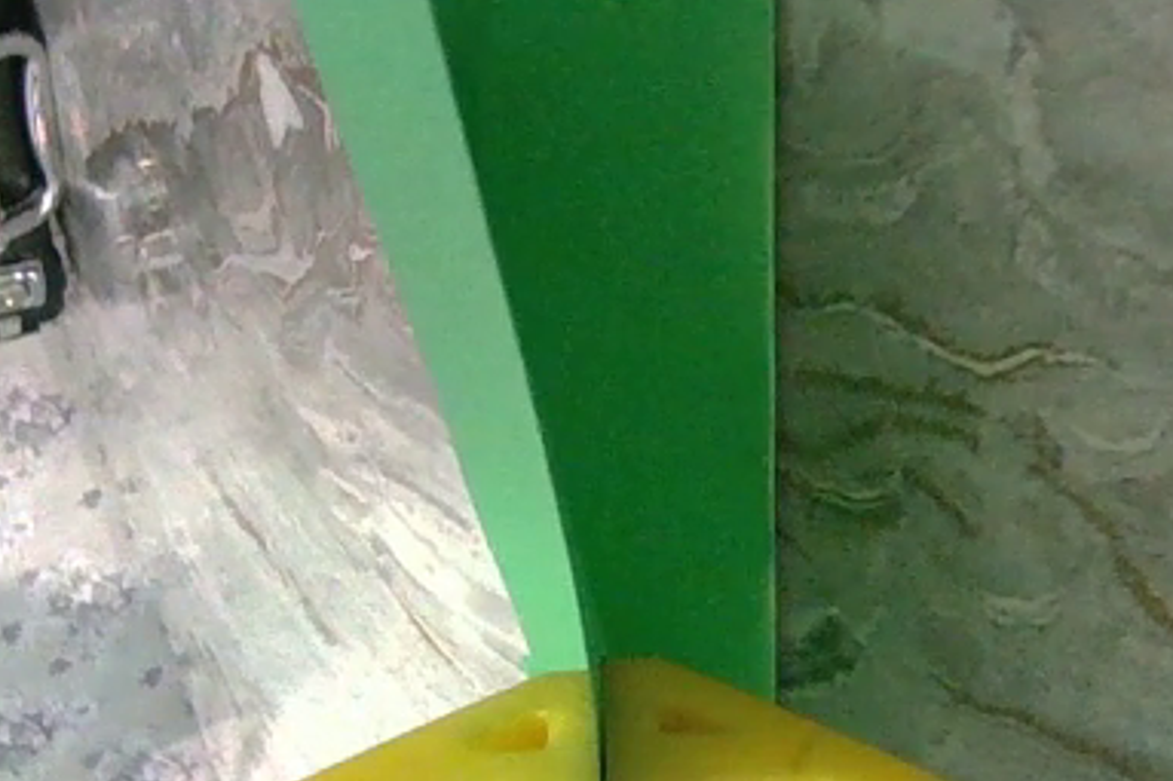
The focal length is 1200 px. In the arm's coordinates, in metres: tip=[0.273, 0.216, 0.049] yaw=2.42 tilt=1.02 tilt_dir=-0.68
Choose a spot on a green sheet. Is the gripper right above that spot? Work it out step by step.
Green sheet: at (546, 56)
Where the gripper would land: (921, 565)
Gap right in the image ≈ -0.038 m
Gap up in the image ≈ 0.041 m
Image right, in the arm's axes = (cos(yaw), sin(yaw)) = (cos(2.42), sin(2.42)) = (-0.751, 0.661)
Image up, in the arm's axes = (-sin(yaw), cos(yaw)) = (-0.661, -0.751)
Move = gap right × image right + gap up × image up = -0.038 × (-0.751, 0.661) + 0.041 × (-0.661, -0.751) = (0.001, -0.056) m
New position = tip + move = (0.273, 0.216) + (0.001, -0.056) = (0.274, 0.160) m
Distance to move = √(0.001² + (-0.056)²) = 0.056 m
Lined up (within 0.02 m)? 0.056 ≥ 0.02, so no
